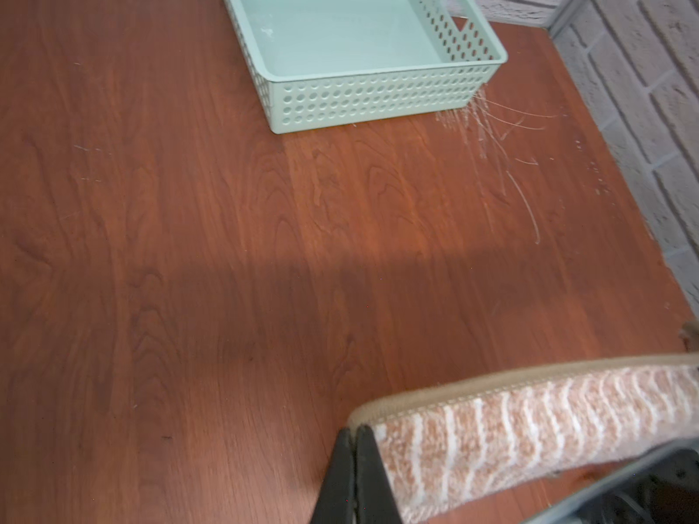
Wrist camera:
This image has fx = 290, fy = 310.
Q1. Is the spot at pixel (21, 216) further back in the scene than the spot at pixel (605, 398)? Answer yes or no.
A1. Yes

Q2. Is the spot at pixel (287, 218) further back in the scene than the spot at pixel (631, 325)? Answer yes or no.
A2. No

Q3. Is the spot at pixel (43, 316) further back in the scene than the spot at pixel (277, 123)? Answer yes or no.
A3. No

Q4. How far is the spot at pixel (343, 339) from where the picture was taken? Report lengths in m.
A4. 0.307 m

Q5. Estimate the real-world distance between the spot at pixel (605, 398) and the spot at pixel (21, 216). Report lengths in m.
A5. 0.456 m

